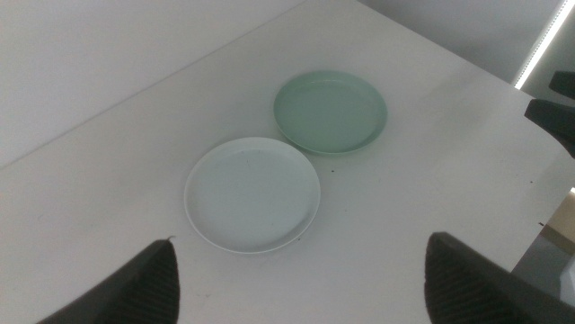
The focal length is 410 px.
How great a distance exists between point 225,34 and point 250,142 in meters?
0.26

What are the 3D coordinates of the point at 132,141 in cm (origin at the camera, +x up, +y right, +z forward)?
(3.5, -24.8, 63.4)

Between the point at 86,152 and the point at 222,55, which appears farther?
the point at 222,55

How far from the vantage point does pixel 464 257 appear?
0.320ft

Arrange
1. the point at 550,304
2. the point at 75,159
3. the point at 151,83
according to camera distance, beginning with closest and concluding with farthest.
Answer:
the point at 550,304 → the point at 75,159 → the point at 151,83

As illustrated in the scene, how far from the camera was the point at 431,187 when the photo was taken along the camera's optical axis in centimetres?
58.5

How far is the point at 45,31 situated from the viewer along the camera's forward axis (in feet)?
1.74

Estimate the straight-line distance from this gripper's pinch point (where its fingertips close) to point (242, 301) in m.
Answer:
0.40

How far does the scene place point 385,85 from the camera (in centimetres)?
70.5

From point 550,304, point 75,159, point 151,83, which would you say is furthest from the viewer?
point 151,83

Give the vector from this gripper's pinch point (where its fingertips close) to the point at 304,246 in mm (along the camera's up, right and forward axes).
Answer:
(-79, 12, 414)

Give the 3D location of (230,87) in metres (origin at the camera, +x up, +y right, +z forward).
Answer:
(0.132, -0.106, 0.702)

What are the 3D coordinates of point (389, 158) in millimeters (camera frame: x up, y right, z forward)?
(8, 147, 615)

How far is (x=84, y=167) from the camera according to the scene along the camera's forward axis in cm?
60.6

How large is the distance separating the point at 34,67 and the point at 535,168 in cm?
72.1

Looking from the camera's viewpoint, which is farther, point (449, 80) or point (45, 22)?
point (449, 80)

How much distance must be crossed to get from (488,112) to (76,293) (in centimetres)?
65.3

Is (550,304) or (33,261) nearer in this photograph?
(550,304)

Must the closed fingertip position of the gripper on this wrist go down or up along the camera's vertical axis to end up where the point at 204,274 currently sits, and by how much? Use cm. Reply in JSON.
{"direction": "down", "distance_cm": 10.9}

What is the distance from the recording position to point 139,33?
631 mm

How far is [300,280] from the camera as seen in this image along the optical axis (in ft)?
1.66

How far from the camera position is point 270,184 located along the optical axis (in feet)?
1.91

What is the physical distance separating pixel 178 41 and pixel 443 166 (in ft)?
1.56

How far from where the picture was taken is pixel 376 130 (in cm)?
63.6

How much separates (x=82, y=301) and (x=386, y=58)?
73.1 cm

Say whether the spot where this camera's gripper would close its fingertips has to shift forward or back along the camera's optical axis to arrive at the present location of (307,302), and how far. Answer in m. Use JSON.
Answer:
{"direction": "forward", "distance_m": 0.370}

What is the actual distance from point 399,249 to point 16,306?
0.47 metres
